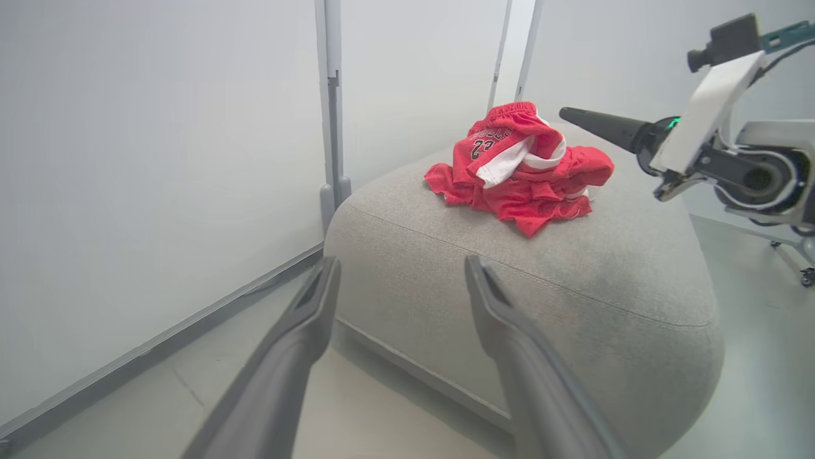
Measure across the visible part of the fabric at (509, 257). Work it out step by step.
Physical span ≈ 52.3 cm
Edge pixels: (360, 188), (722, 357)
Apparent span = sqrt((722 - 360)^2 + (357 - 188)^2) = 400 px
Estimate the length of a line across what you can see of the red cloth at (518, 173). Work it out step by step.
Physical span ≈ 19.2 cm
Edge pixels: (466, 138), (578, 215)
Apparent span = sqrt((578 - 466)^2 + (215 - 138)^2) = 136 px
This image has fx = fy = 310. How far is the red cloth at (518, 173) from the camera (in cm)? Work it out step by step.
Distance from the camera = focal length * physical span / apparent span = 310 * 19.2 / 136 = 43.8 cm
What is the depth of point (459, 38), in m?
1.119
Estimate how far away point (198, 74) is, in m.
0.484
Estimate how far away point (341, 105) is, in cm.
78.1
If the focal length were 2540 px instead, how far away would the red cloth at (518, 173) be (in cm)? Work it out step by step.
Distance from the camera = focal length * physical span / apparent span = 2540 * 19.2 / 136 = 358.6 cm
